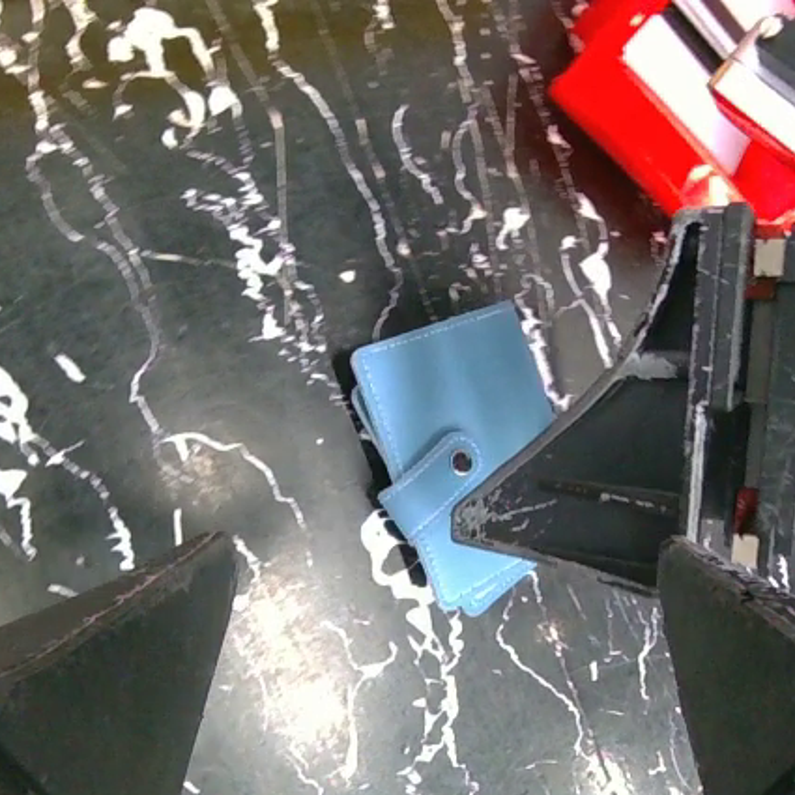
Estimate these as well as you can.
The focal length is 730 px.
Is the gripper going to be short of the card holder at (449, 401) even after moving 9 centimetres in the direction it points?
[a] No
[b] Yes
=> [b] Yes
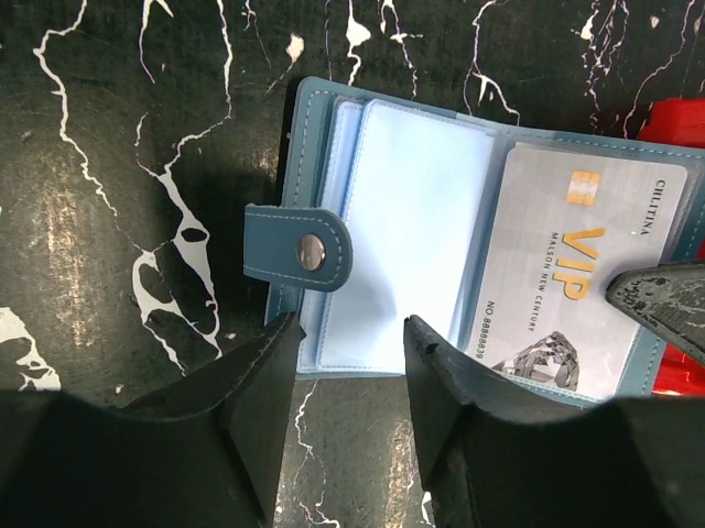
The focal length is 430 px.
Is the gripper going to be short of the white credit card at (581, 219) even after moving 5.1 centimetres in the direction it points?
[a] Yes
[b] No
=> [b] No
